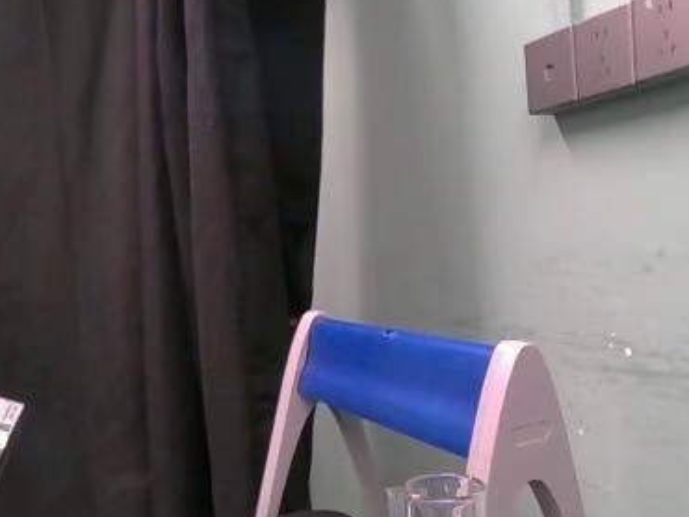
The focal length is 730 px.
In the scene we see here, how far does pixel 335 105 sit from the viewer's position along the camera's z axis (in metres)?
1.493

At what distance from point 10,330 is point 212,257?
445 mm

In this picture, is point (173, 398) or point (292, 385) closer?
point (292, 385)

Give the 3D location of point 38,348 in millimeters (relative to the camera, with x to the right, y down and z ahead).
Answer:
(-507, 151, 1248)

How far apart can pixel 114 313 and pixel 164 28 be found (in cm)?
45.7

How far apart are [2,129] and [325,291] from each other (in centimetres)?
68.0

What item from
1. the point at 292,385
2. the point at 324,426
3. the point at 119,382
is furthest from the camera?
the point at 324,426

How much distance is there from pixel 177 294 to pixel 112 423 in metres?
0.269

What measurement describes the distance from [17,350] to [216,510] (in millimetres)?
459

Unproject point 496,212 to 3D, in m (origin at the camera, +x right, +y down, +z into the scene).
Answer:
(0.216, -0.064, 1.027)

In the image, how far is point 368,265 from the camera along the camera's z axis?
4.571 ft

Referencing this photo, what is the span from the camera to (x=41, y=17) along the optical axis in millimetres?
1238

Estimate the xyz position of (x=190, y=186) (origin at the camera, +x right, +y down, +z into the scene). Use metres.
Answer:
(-0.212, -0.098, 1.043)

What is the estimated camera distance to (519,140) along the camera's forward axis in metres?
0.978

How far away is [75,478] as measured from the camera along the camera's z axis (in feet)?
4.146

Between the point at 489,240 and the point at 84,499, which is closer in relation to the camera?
the point at 489,240

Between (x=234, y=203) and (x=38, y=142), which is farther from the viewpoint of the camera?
(x=38, y=142)

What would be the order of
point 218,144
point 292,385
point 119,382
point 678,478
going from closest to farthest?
1. point 292,385
2. point 678,478
3. point 218,144
4. point 119,382

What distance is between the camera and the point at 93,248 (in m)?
1.245

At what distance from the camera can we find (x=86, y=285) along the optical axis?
4.099 ft

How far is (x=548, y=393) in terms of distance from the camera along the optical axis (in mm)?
416

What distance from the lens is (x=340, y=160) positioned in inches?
58.28

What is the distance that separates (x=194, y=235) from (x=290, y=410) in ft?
1.467
